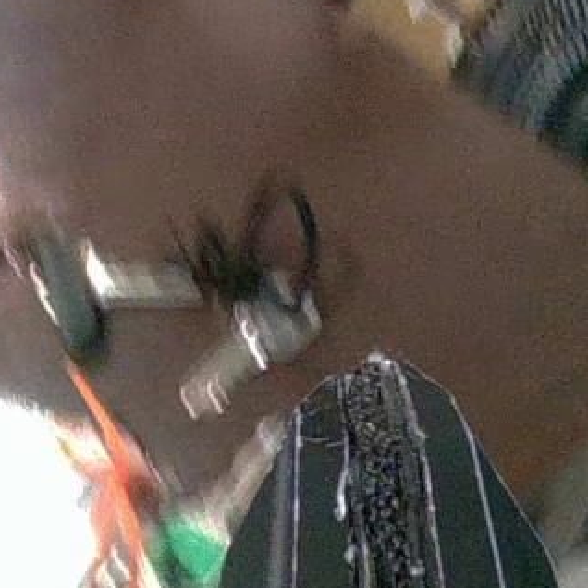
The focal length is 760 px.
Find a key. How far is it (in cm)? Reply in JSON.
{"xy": [270, 331], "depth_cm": 20.8}
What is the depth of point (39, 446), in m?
0.196
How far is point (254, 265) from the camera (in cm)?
22.1
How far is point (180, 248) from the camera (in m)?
0.228
